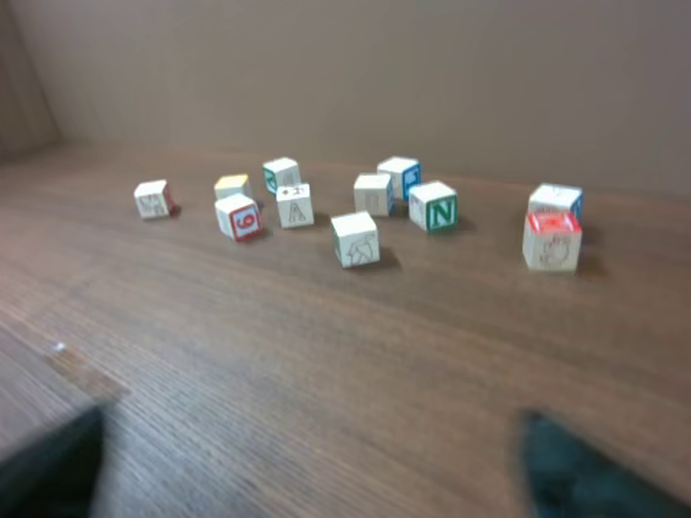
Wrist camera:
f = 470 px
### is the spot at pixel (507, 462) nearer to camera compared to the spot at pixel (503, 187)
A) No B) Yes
B

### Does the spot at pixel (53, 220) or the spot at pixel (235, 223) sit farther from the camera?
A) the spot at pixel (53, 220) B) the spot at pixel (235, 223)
A

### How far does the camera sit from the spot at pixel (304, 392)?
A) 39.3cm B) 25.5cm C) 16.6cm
B

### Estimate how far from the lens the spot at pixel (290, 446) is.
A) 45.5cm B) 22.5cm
B

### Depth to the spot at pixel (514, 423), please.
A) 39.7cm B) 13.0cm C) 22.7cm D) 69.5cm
C

